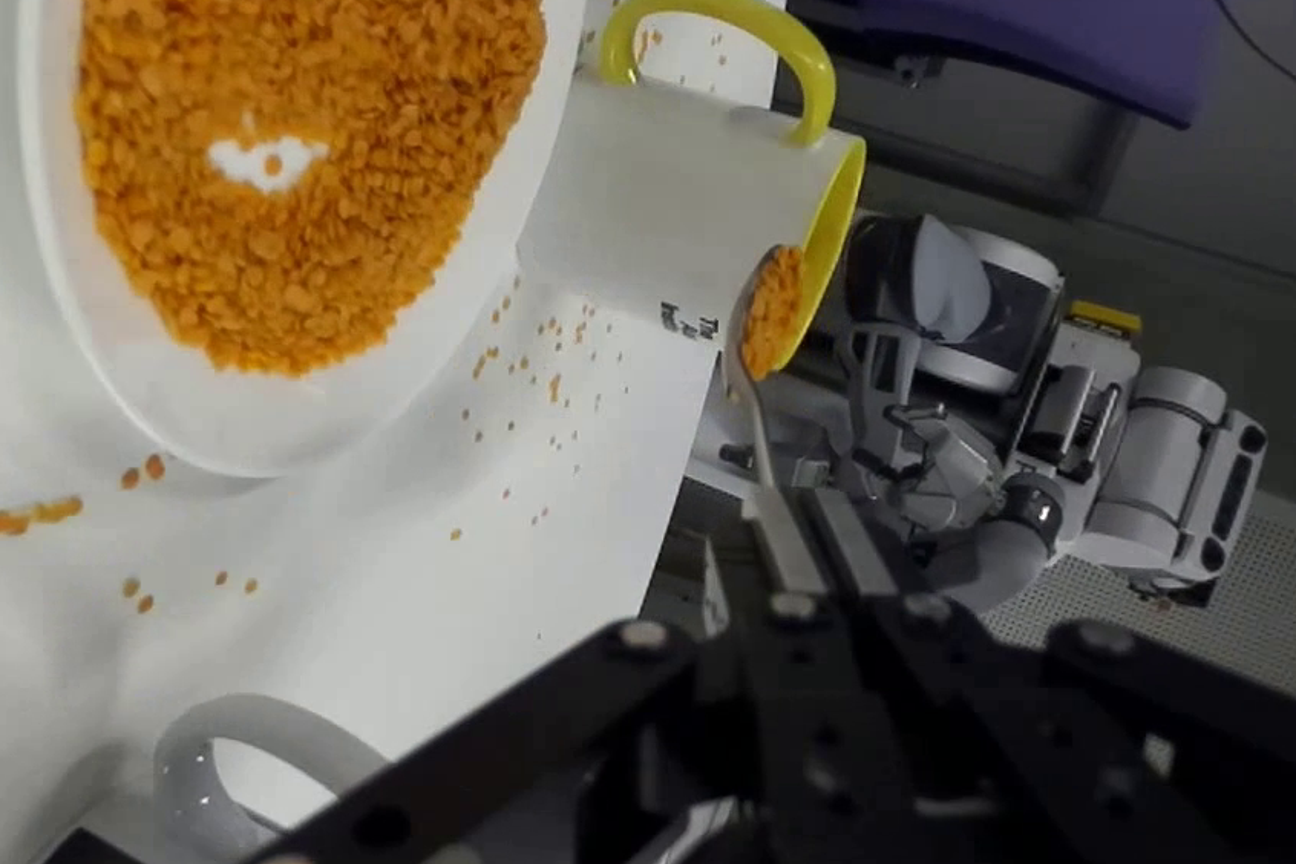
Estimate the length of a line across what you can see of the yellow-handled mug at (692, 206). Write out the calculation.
True size ≈ 10.3 cm
Endpoints: (653, 320), (764, 2)
Size in pixels = √((764 - 653)² + (320 - 2)²) = 337 px
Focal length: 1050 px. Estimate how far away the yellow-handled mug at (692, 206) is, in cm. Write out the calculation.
Depth = focal length × true size / size in pixels = 1050 × 10.3 / 337 = 32.1 cm
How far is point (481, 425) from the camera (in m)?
0.387
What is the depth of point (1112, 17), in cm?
138.8
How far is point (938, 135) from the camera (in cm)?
265.3
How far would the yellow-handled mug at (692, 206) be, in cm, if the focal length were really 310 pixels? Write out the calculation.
Depth = focal length × true size / size in pixels = 310 × 10.3 / 337 = 9.5 cm
